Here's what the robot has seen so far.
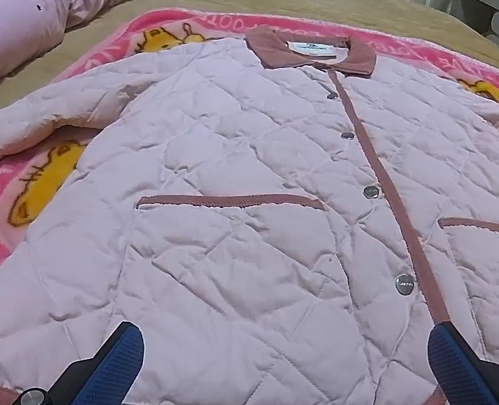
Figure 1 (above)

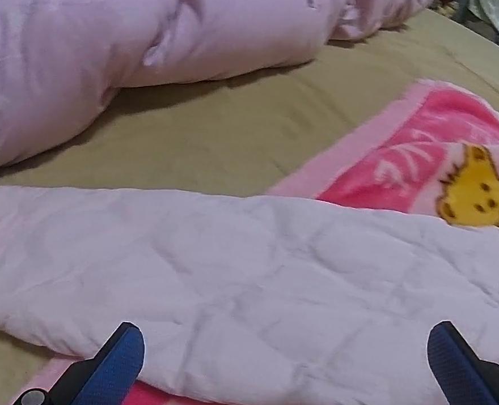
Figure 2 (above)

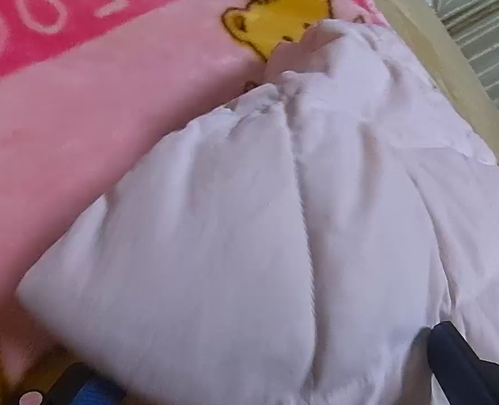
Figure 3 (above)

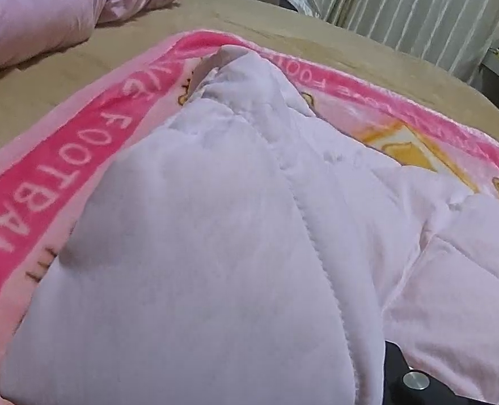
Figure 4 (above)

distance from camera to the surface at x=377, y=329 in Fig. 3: 8.8 centimetres
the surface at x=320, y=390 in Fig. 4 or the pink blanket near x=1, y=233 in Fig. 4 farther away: The pink blanket near x=1, y=233 in Fig. 4
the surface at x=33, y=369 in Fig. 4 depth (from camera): 5.4 centimetres
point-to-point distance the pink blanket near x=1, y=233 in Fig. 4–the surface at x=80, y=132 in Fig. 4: 17.1 centimetres
